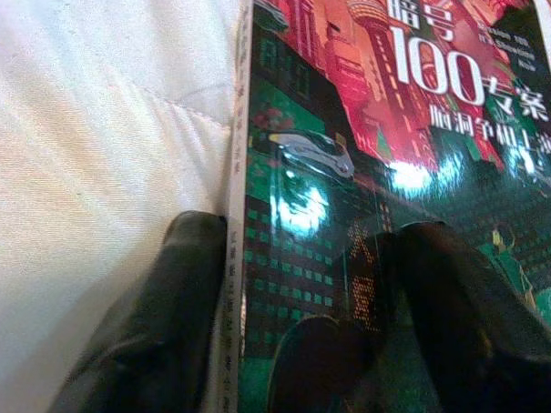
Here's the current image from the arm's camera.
Please compute the straight-line distance between pixel (x=25, y=218) and the cover at (x=382, y=166). Report lengths in mm. 89
Please tell me the depth of pixel (x=25, y=218) as seen from the camera. Report lengths in mm. 75
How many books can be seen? One
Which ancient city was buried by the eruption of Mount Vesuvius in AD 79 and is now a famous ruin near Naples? The city was Pompeii.
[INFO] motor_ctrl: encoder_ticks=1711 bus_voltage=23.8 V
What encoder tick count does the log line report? 1711 ticks
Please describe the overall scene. A glossy book with red and green city artwork and Chinese writing lies against pale, creamy white fabric. Dark gripper fingers reach in from the bottom of the view, and bright light reflects off the shiny surface.
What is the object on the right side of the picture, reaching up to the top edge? A book with a glossy illustrated cover
